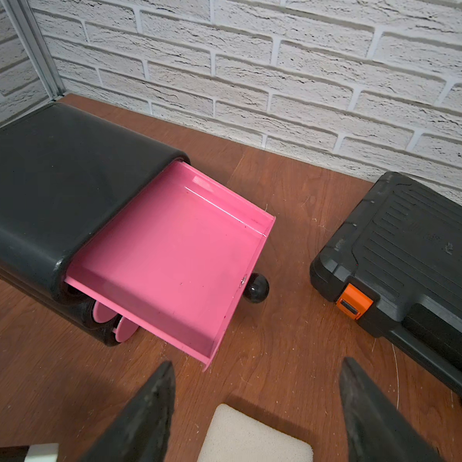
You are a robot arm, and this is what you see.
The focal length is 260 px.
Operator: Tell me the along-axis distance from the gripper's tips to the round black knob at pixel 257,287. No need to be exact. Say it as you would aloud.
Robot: sixteen centimetres
